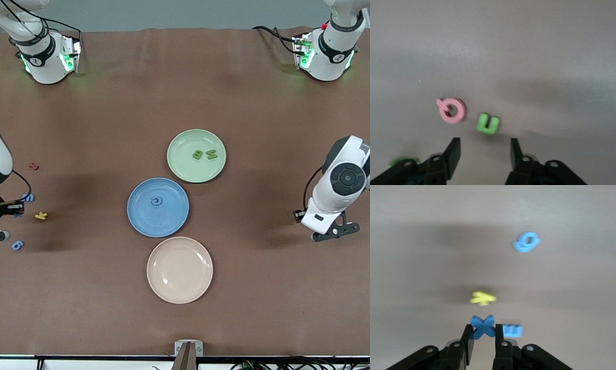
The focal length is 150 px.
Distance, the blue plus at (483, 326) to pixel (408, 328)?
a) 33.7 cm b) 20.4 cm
b)
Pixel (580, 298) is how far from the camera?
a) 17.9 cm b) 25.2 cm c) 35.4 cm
b)
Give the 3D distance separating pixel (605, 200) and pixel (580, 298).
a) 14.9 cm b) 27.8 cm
a)
